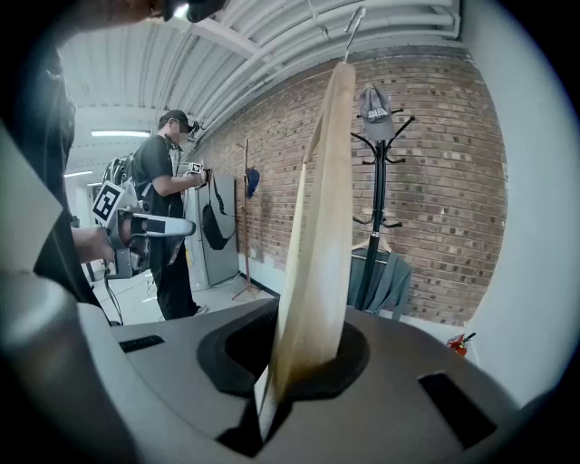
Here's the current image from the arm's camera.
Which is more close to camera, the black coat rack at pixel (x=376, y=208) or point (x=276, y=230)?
the black coat rack at pixel (x=376, y=208)
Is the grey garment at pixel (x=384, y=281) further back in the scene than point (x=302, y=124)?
no
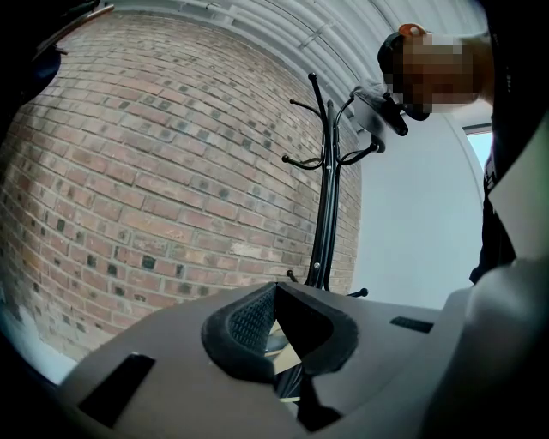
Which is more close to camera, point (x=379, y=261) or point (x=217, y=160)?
point (x=217, y=160)
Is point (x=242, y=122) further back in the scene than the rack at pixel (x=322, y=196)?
yes
